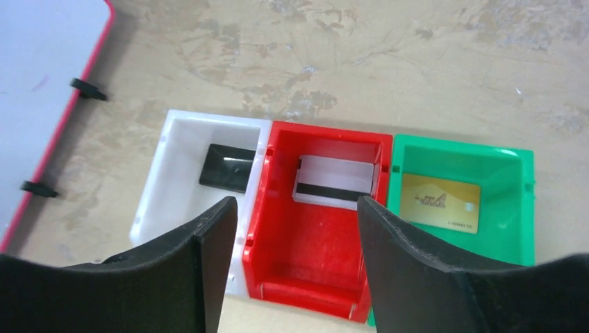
**Question:** Can you confirm the gold card lies to the right of the end effector?
1) No
2) Yes
**Answer:** 2) Yes

**Question:** Along the approach direction, how far is the gold card past the fingertips?
1) 34 millimetres
2) 59 millimetres
3) 101 millimetres
4) 174 millimetres
**Answer:** 3) 101 millimetres

